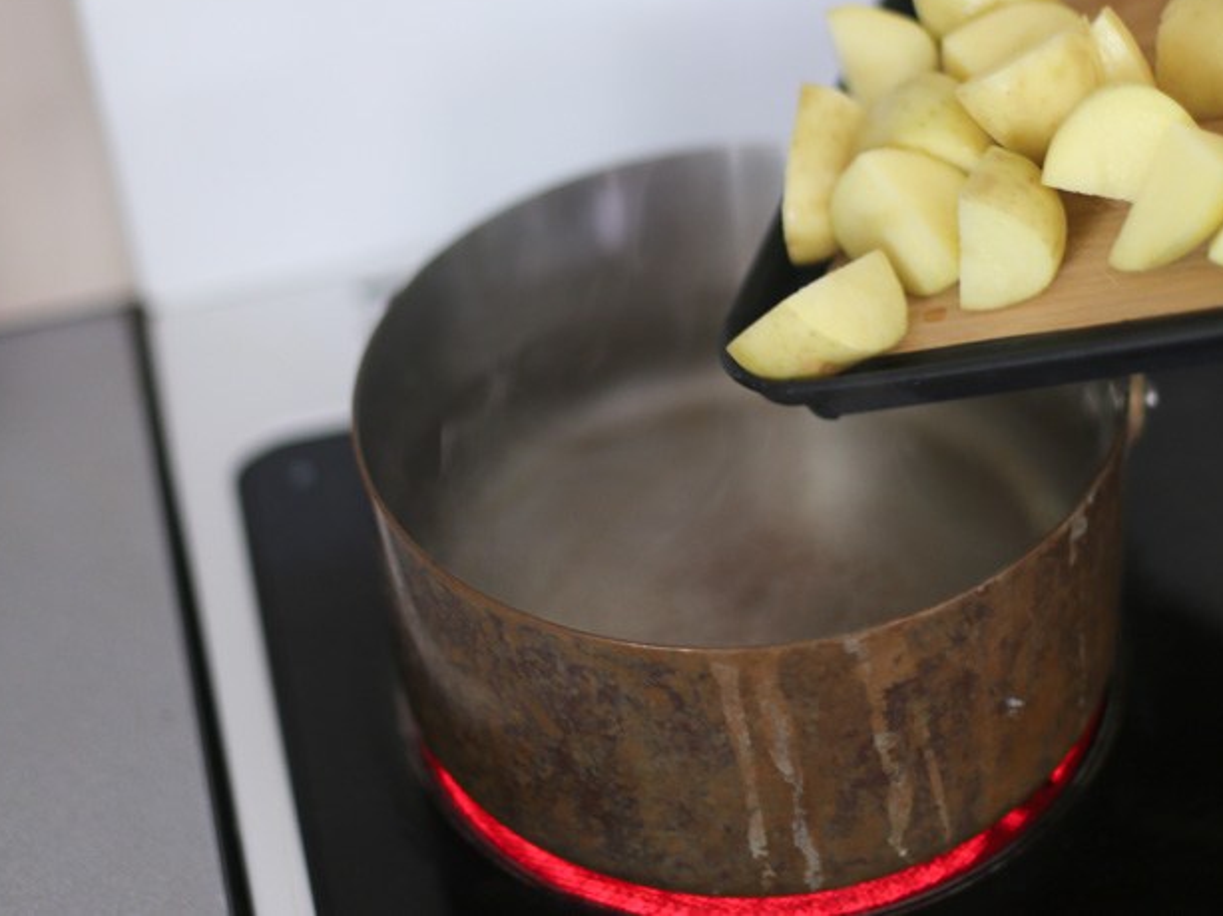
### What's the distance between the discolored pot exterior located at (753, 695) and the peeled potato piece located at (827, 323)? Reply in plain English.
As the crow flies, the discolored pot exterior located at (753, 695) to the peeled potato piece located at (827, 323) is 9.1 centimeters.

### How long is the cut potato chunk located at (815, 170) physically? Reply in plain English.
The overall length of the cut potato chunk located at (815, 170) works out to 4.7 centimeters.

### Please work out how wide the discolored pot exterior located at (753, 695) is. Reply in plain English.
The estimated width of the discolored pot exterior located at (753, 695) is 20.4 centimeters.

### What's the real length of the peeled potato piece located at (827, 323), longest dimension? Reply in plain English.
The estimated length of the peeled potato piece located at (827, 323) is 4.4 centimeters.

### What's the camera's distance to the discolored pot exterior located at (753, 695)? Reply in plain English.
The camera is separated from the discolored pot exterior located at (753, 695) by 73.6 centimeters.

